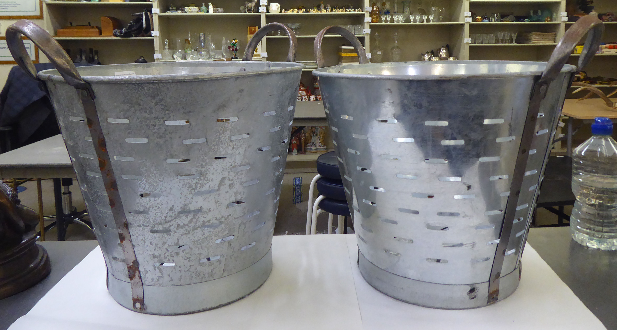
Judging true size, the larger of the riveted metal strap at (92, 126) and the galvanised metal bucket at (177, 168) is the galvanised metal bucket.
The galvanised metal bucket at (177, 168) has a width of 0.330 meters.
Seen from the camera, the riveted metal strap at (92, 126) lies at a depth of 0.775 meters.
